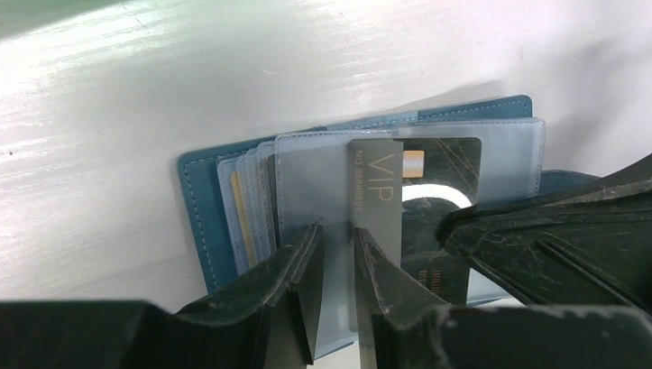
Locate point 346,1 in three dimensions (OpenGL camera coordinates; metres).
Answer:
(0.008, 0.071, -0.152)

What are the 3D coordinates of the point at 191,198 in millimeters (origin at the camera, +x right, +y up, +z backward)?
(-47, -5, -141)

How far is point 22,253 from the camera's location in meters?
0.124

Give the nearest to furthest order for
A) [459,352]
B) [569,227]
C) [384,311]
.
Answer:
[459,352] < [384,311] < [569,227]

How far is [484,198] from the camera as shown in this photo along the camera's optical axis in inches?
6.49

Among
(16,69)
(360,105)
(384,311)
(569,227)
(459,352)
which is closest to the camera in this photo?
(459,352)

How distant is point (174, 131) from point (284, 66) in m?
0.046

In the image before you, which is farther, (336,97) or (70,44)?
(336,97)

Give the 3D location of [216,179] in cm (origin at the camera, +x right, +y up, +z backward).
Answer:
(-3.9, 0.2, -14.3)

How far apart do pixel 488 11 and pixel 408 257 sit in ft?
0.404

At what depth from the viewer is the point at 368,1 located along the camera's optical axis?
0.511 feet

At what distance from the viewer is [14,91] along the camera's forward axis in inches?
4.52

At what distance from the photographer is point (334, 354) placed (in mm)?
189

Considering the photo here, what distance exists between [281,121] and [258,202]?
0.105 feet

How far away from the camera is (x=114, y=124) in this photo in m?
0.127

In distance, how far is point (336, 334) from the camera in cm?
17.3

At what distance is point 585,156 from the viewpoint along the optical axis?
243 mm

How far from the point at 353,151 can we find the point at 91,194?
0.090 m

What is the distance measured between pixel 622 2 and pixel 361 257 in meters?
0.245

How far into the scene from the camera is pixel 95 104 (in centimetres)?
12.4

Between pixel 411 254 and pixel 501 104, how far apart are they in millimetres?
95

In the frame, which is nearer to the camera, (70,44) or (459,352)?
(459,352)

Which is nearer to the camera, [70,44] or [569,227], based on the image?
[70,44]
